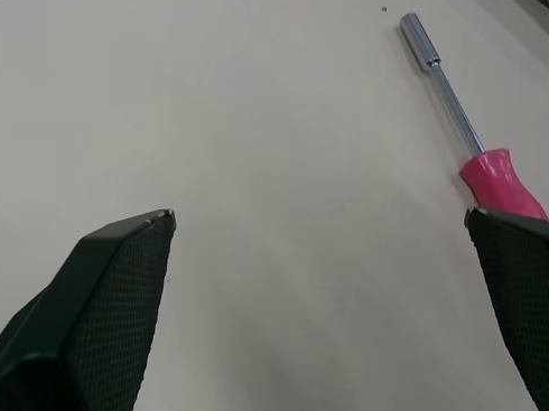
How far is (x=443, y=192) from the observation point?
0.186 meters

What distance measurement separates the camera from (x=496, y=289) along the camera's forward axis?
90 mm

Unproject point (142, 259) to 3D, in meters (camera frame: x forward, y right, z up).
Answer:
(0.084, -0.025, -0.010)

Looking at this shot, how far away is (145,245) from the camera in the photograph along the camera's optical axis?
0.084m

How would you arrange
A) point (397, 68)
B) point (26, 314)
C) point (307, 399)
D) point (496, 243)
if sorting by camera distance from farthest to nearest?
1. point (397, 68)
2. point (307, 399)
3. point (496, 243)
4. point (26, 314)

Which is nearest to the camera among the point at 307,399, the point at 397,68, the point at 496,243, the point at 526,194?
the point at 496,243

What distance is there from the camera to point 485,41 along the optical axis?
0.219 meters

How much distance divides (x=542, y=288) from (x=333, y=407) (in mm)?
94

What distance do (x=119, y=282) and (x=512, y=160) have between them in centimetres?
18.2

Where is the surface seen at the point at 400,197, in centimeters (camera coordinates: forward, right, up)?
(18.5, 5.3, 0.3)

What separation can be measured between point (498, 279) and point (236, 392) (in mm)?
94

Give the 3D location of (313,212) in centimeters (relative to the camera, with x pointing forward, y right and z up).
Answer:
(18.2, 1.5, -0.3)

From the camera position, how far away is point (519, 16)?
8.88 inches

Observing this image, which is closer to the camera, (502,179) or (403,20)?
(502,179)

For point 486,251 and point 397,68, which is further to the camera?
point 397,68

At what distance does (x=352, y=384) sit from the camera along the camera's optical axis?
149 mm

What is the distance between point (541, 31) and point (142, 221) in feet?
0.763

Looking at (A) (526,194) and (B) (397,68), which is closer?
(A) (526,194)

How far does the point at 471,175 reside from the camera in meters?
0.189

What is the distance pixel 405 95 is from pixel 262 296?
0.381ft

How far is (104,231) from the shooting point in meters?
0.082

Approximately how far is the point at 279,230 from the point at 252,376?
0.183 ft

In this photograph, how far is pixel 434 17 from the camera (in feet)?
0.741
